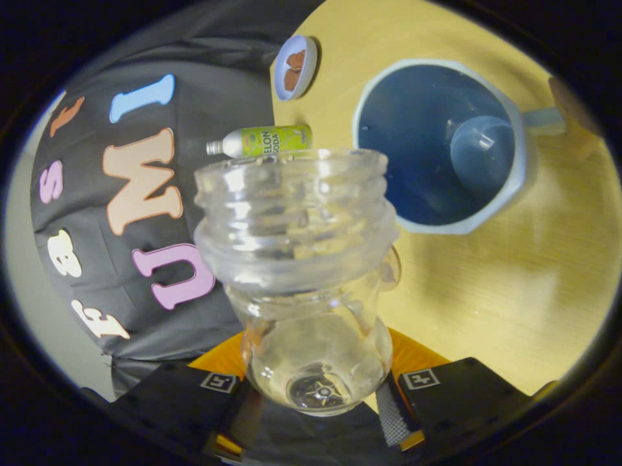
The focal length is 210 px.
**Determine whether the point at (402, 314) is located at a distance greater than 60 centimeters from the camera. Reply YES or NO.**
NO

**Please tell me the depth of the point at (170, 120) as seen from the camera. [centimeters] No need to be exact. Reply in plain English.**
Looking through the camera, the point at (170, 120) is about 53 centimeters away.

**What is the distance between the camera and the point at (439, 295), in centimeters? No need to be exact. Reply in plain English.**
The distance from the camera to the point at (439, 295) is 19 centimeters.

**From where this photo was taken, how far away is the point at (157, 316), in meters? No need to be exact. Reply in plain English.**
The distance between the lens and the point at (157, 316) is 0.68 meters.

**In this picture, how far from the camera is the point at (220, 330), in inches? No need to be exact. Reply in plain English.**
The point at (220, 330) lies at roughly 32 inches from the camera.

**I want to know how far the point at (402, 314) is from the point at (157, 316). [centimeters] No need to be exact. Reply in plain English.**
distance from the point at (402, 314) to the point at (157, 316) is roughly 96 centimeters

